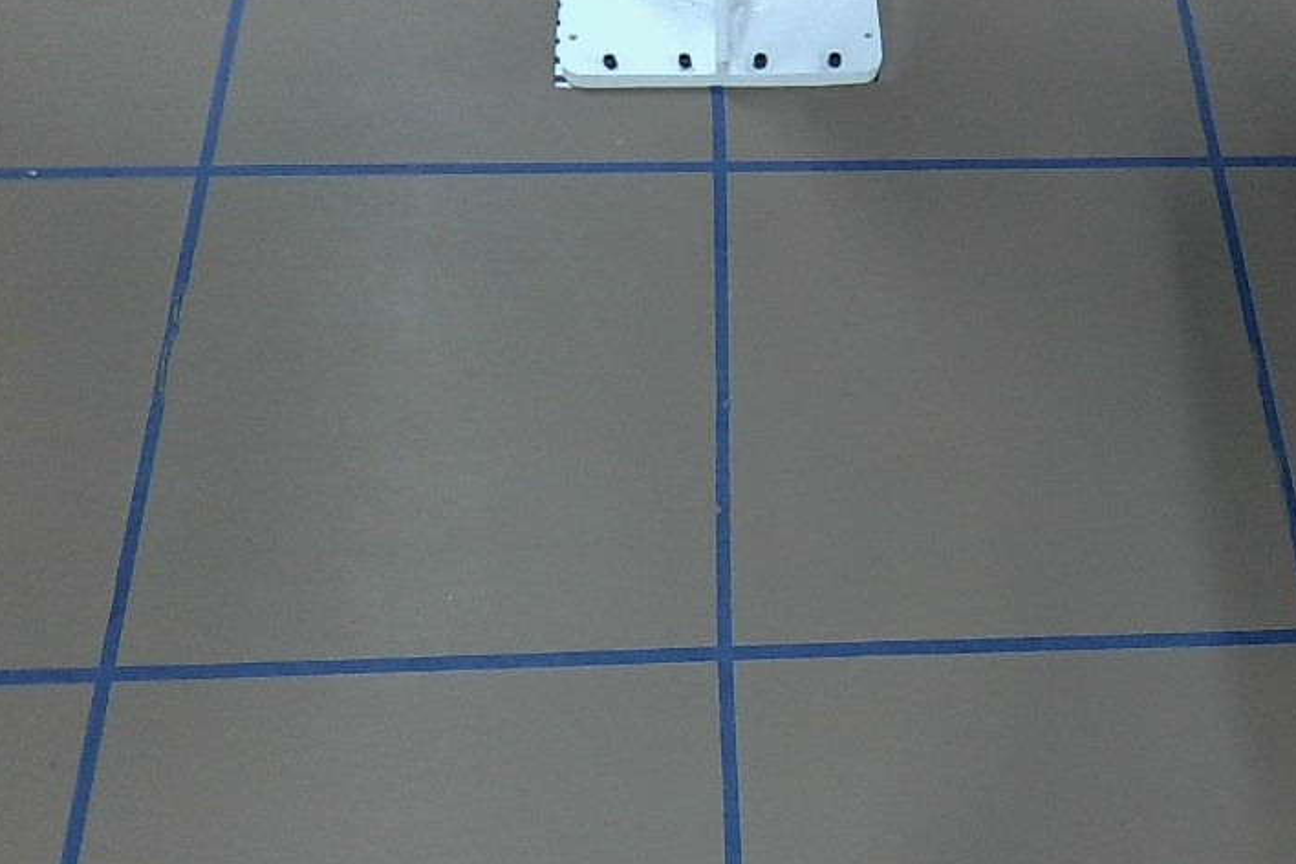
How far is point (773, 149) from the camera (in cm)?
101.0
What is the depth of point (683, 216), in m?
0.97
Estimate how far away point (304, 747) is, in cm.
79.1
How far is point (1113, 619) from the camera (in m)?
0.85
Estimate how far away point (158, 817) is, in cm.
77.6
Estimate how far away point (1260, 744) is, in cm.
82.6
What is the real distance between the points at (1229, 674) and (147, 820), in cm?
69.6
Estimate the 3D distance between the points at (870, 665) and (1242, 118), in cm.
57.0
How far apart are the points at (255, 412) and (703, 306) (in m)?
0.33
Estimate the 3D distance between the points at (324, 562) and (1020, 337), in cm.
52.0
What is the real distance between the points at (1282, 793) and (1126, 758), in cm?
10.2
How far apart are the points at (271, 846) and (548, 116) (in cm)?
58.4
